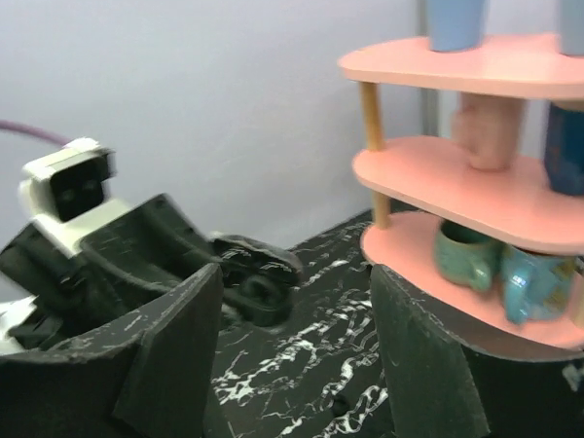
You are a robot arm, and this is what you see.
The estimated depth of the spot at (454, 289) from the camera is 0.580 meters.
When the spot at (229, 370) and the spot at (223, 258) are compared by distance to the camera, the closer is the spot at (223, 258).
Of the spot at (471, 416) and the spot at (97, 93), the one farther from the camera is the spot at (97, 93).
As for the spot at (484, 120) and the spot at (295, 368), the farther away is the spot at (295, 368).
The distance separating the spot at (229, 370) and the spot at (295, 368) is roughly 0.105 meters.
